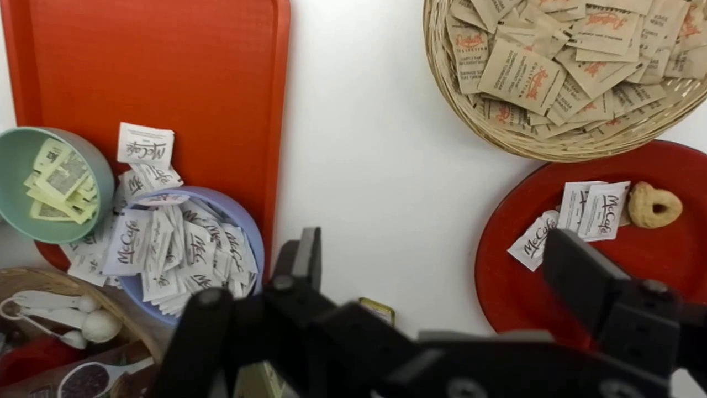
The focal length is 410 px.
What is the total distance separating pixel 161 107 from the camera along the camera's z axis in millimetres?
438

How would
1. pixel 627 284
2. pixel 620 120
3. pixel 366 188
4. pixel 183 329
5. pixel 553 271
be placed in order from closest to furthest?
pixel 183 329 < pixel 627 284 < pixel 553 271 < pixel 620 120 < pixel 366 188

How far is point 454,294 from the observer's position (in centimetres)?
45.2

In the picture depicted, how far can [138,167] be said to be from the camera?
17.92 inches

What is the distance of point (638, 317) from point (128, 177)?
495 mm

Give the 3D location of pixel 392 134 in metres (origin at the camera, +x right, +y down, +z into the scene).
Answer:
(0.039, -0.067, 0.409)

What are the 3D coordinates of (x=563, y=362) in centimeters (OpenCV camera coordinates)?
(4.6, 3.6, 9.0)

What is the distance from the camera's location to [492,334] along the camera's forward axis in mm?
458

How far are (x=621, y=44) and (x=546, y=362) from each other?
1.039 feet

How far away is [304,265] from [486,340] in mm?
57

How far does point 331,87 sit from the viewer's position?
405mm

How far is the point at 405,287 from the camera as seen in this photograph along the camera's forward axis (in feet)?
1.501

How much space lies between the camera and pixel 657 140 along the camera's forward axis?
0.362 meters

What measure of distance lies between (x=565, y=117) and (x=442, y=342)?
30.4 centimetres

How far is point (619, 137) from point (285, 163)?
12.16 inches

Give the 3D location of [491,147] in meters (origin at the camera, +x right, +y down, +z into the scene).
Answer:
(0.135, -0.051, 0.398)

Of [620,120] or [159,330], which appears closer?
[620,120]

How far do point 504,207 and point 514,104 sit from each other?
103 mm

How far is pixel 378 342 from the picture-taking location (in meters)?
0.087

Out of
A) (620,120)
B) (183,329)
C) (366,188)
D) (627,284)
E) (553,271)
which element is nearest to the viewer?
(183,329)

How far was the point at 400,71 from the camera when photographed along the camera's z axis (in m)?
0.390

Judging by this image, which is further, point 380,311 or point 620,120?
point 380,311
